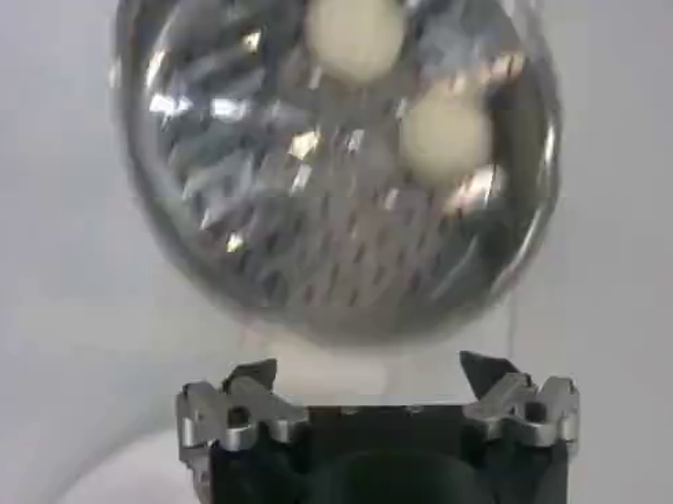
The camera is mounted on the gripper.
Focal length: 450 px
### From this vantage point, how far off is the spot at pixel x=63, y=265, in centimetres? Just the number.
40.7

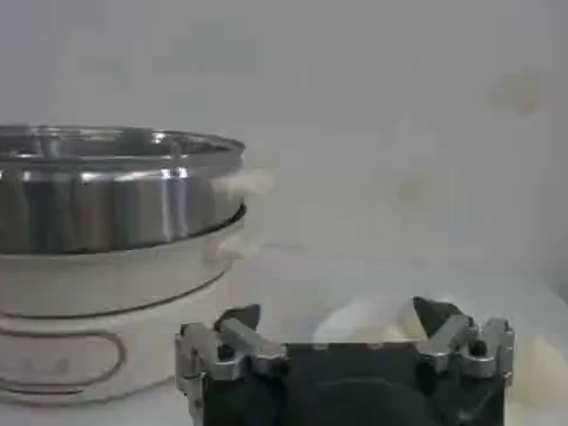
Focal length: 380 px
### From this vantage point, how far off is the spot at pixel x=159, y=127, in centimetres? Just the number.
77.5

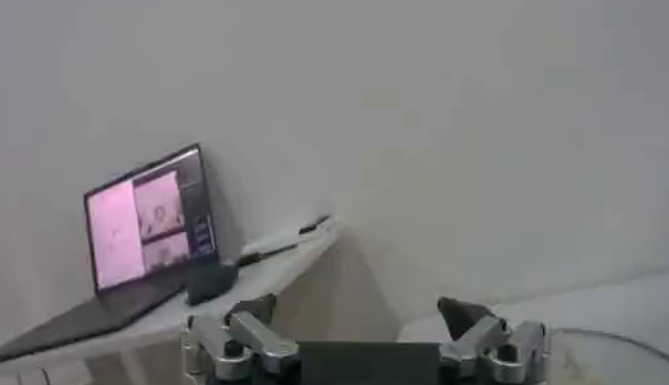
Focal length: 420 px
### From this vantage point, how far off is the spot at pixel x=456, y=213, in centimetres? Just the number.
71.7

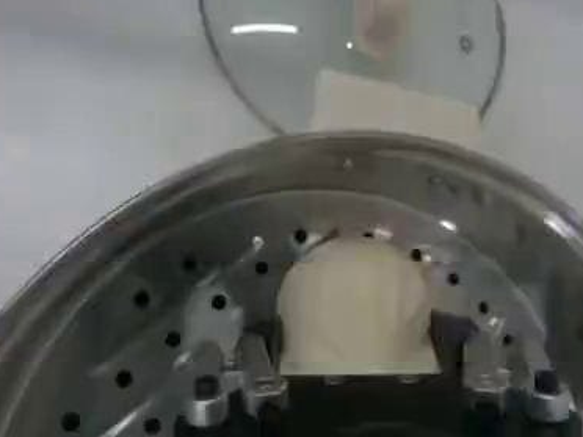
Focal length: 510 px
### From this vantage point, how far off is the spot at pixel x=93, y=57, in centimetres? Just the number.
39.8

